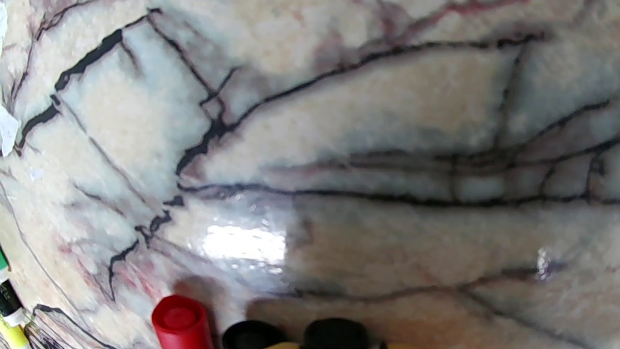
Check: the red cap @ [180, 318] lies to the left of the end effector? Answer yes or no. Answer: yes
